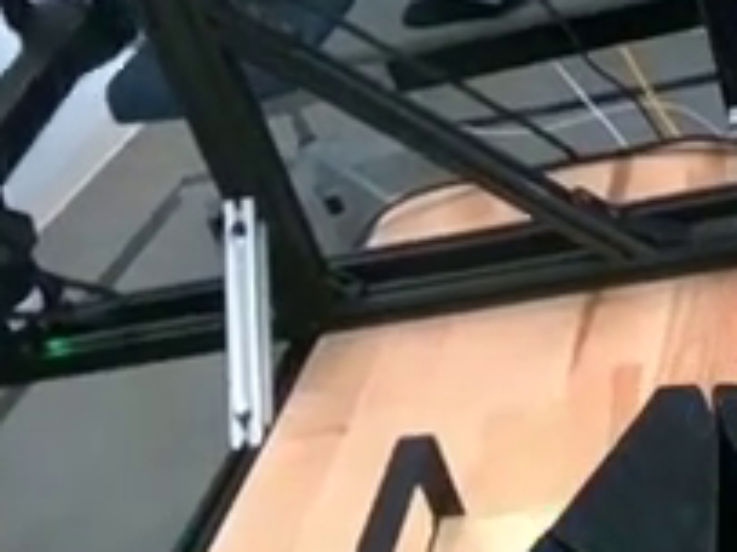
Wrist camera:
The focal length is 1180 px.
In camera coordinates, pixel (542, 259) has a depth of 753 millimeters.
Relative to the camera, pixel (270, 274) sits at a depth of 803 millimeters.
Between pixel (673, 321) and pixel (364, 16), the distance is 597 millimeters.
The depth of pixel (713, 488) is 81 millimeters.
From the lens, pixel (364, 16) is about 1166 millimeters away.
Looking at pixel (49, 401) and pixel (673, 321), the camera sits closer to pixel (673, 321).
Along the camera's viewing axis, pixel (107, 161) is 3805 millimeters out.
